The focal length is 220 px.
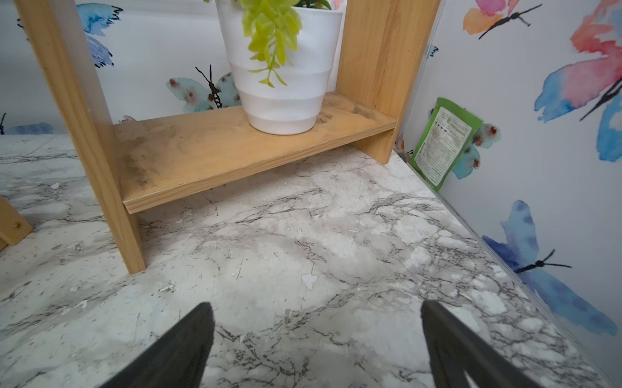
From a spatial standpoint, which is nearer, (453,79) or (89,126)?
(89,126)

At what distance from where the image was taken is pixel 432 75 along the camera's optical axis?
0.41 m

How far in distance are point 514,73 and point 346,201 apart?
0.875 feet

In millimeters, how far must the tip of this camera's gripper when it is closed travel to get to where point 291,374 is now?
95

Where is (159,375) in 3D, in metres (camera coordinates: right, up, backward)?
(-0.047, -0.052, -0.066)

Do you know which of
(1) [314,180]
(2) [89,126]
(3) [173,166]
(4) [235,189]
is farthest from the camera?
(1) [314,180]

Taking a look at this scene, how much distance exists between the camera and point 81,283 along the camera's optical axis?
188mm

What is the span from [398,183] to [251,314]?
27.4 cm

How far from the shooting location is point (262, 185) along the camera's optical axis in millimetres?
312

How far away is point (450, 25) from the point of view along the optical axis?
363mm

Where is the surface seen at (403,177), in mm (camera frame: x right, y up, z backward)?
(152, 24, -363)

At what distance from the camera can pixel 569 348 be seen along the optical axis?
0.19 metres

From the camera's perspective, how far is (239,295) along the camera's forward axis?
0.19 metres

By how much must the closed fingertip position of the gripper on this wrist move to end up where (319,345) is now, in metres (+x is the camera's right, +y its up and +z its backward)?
(0.005, -0.062, -0.076)

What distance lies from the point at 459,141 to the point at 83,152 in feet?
1.47

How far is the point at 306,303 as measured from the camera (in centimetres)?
19.5

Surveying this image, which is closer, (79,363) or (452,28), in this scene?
(79,363)

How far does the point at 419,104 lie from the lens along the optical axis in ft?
1.46

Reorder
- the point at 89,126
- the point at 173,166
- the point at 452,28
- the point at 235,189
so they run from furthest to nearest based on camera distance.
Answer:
the point at 452,28, the point at 235,189, the point at 173,166, the point at 89,126

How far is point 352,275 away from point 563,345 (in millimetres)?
187

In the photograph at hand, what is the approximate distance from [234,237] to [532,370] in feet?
0.93

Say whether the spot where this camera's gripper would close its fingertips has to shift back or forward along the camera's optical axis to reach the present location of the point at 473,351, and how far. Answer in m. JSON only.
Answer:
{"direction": "back", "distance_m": 0.027}

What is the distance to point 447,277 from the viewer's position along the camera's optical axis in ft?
0.75

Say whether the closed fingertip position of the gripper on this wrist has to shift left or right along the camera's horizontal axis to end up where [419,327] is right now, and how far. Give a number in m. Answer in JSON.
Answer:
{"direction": "right", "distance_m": 0.092}

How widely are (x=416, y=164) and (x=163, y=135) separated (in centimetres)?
44.0

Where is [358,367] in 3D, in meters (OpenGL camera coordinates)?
(0.034, -0.123, -0.163)
